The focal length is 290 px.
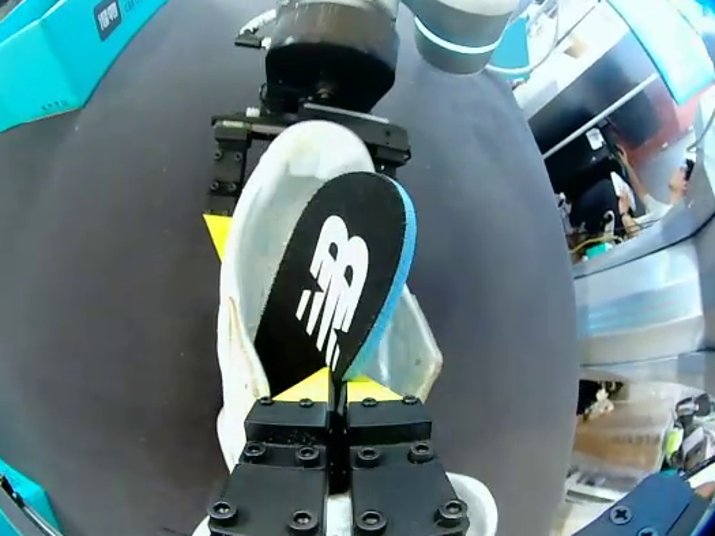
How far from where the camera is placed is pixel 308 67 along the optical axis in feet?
0.379

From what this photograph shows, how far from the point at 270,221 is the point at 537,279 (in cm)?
31.1

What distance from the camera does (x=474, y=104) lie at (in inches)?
13.77

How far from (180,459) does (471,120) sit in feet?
1.589

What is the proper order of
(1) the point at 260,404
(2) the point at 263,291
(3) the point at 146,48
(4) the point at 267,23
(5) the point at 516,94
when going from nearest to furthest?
1. (1) the point at 260,404
2. (2) the point at 263,291
3. (4) the point at 267,23
4. (3) the point at 146,48
5. (5) the point at 516,94

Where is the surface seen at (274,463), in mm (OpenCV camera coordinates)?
(-22, 53, 63)

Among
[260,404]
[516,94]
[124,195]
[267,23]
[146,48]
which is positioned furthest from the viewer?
[516,94]

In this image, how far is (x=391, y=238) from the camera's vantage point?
9.8cm

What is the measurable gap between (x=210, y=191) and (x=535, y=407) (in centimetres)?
38.2

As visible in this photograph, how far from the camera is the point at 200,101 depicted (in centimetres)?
22.0

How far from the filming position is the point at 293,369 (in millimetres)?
116

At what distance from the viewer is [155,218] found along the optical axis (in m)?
0.185

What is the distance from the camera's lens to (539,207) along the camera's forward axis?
0.337 meters

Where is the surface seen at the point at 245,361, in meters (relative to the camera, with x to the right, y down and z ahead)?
(-0.045, 0.039, 0.108)

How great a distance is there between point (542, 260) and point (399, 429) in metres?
0.331

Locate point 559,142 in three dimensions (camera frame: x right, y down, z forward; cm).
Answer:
(138.3, -83.1, 146.2)

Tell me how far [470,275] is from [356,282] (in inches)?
7.69

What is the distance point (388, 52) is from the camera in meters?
0.107

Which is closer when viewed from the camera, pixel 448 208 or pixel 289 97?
pixel 289 97

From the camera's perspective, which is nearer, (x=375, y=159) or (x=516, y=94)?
(x=375, y=159)

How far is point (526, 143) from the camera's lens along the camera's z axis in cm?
37.1

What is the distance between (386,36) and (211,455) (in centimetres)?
28.1

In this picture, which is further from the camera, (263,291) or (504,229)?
(504,229)
